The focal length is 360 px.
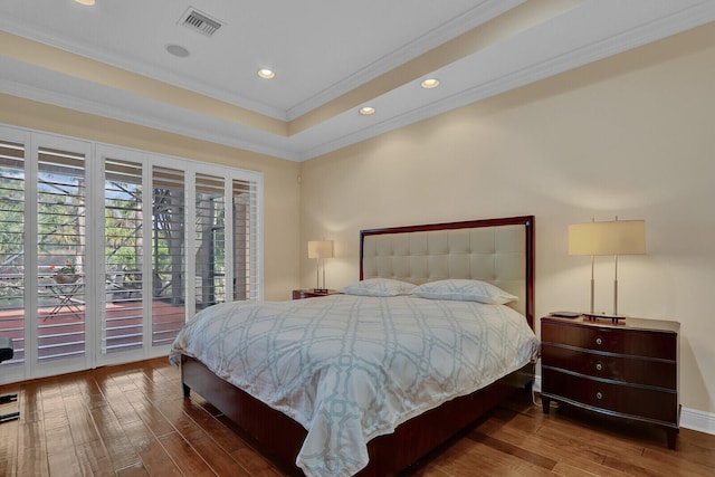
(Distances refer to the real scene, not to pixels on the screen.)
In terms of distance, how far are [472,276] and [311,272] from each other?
2.57 m

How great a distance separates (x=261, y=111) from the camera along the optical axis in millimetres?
4320

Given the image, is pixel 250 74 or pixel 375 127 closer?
pixel 250 74

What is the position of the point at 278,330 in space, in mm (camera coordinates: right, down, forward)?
(-434, 505, 1981)

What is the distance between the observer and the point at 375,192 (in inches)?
170

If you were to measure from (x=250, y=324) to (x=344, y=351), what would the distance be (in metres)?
0.83

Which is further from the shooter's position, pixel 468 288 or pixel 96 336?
pixel 96 336

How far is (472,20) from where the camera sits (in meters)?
2.70

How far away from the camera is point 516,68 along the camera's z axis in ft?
9.80

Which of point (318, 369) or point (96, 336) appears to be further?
point (96, 336)

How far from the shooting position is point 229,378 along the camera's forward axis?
2.07 meters

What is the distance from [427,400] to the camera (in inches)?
69.1

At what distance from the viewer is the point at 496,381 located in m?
2.32

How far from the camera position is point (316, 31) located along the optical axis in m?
2.94

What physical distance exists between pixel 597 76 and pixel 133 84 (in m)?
3.96

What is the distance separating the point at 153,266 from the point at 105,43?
2134 mm

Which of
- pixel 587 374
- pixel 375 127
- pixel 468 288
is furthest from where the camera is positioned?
pixel 375 127

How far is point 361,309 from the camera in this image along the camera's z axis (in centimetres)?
260

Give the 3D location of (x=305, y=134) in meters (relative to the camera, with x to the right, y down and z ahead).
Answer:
(-0.65, -1.30, 4.49)

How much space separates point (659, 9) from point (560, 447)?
2.78 meters

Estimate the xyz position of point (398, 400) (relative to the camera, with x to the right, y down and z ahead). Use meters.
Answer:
(0.18, 0.73, 1.61)

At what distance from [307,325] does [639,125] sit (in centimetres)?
265

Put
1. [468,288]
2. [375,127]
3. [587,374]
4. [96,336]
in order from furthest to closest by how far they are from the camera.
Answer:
[375,127]
[96,336]
[468,288]
[587,374]
